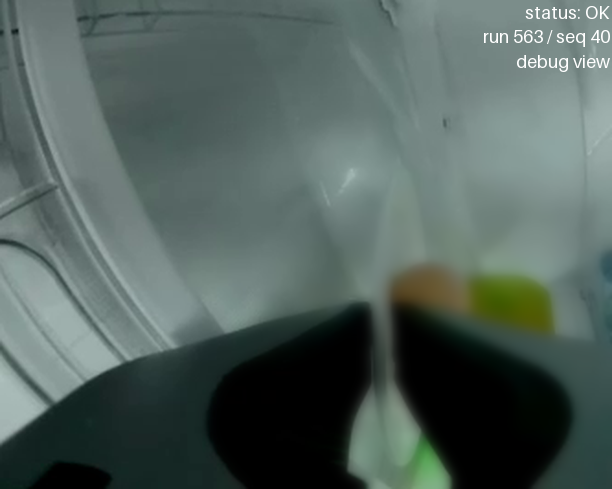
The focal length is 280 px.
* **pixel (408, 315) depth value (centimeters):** 9.5
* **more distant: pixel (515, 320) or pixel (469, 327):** pixel (515, 320)
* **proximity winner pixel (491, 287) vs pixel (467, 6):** pixel (467, 6)
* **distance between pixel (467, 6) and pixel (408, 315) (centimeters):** 26.4
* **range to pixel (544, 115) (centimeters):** 17.8
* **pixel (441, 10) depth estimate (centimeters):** 17.2
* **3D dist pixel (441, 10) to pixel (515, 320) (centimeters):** 30.4
